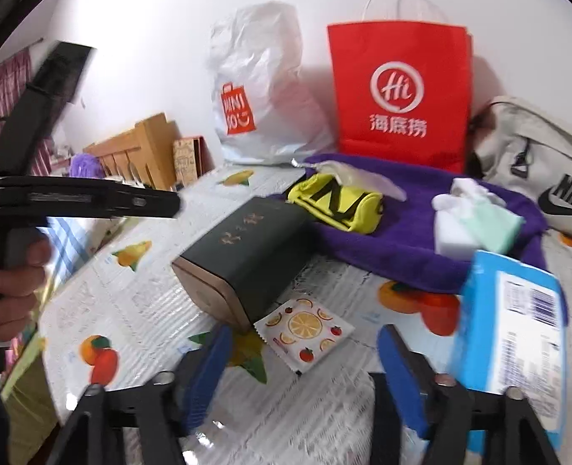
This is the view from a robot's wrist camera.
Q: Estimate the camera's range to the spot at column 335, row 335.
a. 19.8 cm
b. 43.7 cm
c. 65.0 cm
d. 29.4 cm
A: a
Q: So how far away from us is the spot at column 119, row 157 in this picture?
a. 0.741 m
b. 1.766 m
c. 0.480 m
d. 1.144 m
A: d
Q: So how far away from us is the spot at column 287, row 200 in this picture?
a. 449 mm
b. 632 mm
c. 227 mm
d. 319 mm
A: d
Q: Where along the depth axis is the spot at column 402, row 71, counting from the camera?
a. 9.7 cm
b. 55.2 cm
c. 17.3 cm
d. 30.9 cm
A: d
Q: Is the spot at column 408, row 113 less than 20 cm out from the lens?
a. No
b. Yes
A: a
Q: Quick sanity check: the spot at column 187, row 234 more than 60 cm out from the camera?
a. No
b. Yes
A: a
